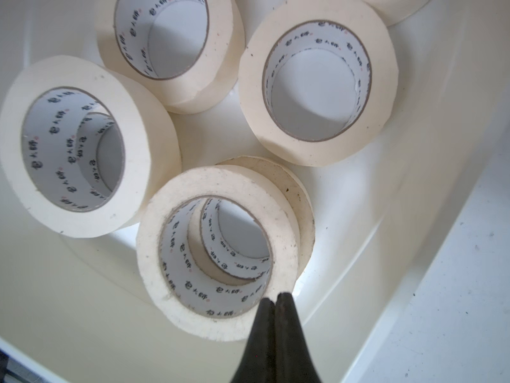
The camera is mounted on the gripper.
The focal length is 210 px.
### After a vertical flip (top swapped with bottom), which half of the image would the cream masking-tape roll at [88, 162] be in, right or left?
left

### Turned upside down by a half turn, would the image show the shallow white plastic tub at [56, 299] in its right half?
yes

